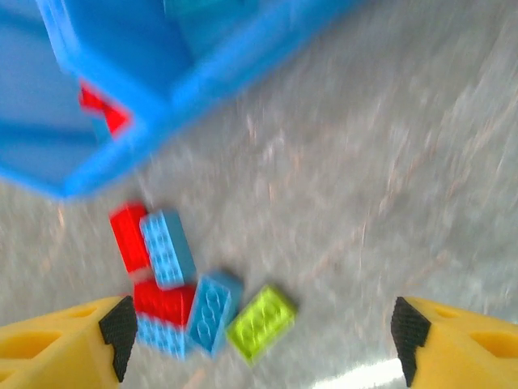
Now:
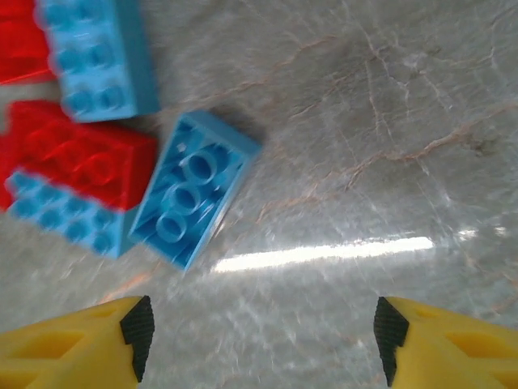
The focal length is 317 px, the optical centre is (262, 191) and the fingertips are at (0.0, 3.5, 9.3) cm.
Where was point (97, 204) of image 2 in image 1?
[170, 325]
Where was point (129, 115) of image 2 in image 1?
[182, 280]
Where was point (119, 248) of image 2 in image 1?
[184, 351]
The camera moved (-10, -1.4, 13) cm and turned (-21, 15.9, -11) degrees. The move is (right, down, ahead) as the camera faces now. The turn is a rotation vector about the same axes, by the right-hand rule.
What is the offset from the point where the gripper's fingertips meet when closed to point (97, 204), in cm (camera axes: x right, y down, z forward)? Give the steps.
In image 1: (170, 325)
Lens distortion: small
Corrected for the turn = (170, 325) rotated by (21, -15.9, 11) degrees = (60, 181)
Shift in x = 60 - 97 = -37 px
Pixels from centre = 60 - 262 = -202 px
Depth = (focal length * move right - pixels from centre * move ahead) / shift = (317 * (-10) - (-202) * 13) / (-37) = (-3170 - (-2626)) / (-37) = -544 / (-37) = 14.7 cm
Right of the camera = (x - centre x) * depth / focal length = (97 - 262) * 14.7 / 317 = -7.7 cm
Down from the camera = (y - centre y) * depth / focal length = (204 - 191) * 14.7 / 317 = 0.6 cm
Offset = (right, down, depth) - fingertips = (-7.7, 0.6, 14.7) - (0.0, 3.5, 9.3) = (-7.7, -2.9, 5.4) cm
Between the fingers? no
